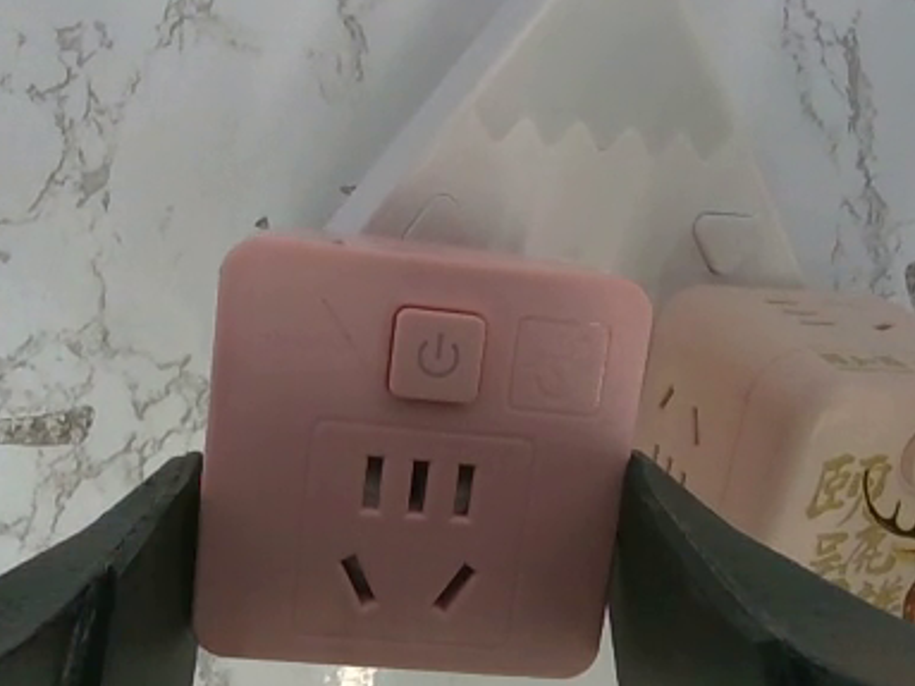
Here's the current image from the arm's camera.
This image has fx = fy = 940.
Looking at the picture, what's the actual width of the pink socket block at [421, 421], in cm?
5.7 centimeters
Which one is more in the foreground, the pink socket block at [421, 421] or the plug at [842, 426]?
The pink socket block
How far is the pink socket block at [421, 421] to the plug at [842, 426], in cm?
7.3 centimeters
